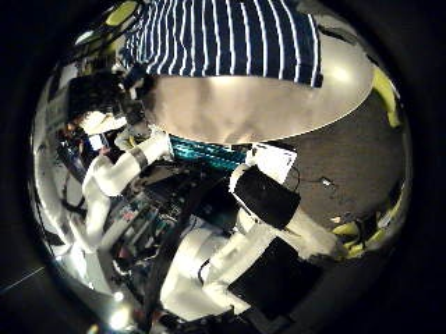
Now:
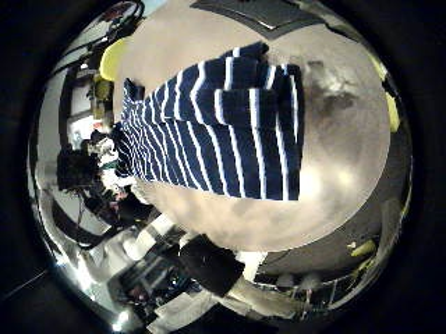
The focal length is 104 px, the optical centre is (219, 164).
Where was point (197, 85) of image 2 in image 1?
out of view
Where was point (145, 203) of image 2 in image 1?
hidden
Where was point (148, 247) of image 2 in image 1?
[129, 176]
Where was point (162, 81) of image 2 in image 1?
out of view
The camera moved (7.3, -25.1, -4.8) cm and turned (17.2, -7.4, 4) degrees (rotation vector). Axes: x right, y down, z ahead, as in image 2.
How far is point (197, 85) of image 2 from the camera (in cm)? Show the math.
Same point in image 1: out of view, so can't triangulate
Estimated depth ≈ 8.3 cm
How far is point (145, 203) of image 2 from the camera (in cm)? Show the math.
Same point in image 1: hidden, so can't triangulate
Estimated depth ≈ 135.1 cm
